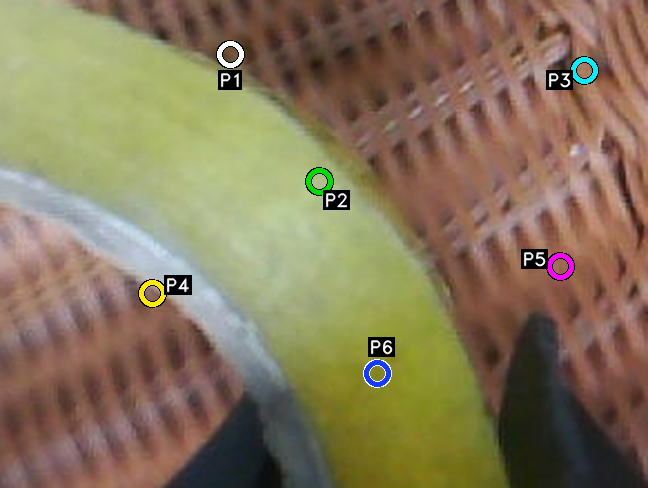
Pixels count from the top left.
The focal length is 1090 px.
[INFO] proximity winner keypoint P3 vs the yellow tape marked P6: The yellow tape marked P6.
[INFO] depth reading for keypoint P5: 0.191 m.
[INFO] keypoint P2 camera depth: 0.096 m.
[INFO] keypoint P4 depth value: 0.204 m.
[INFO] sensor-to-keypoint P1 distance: 0.208 m.
